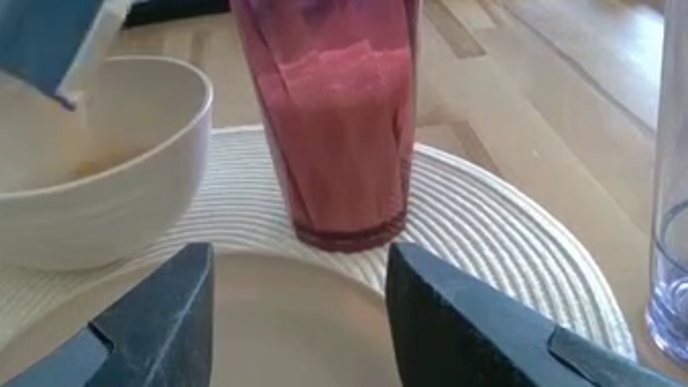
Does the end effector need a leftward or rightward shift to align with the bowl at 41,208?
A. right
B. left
B
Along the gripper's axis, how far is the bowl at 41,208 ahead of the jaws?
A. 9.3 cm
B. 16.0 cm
B
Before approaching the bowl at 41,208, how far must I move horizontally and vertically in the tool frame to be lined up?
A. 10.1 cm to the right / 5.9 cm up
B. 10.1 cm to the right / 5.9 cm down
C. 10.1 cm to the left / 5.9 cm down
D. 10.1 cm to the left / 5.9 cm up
C
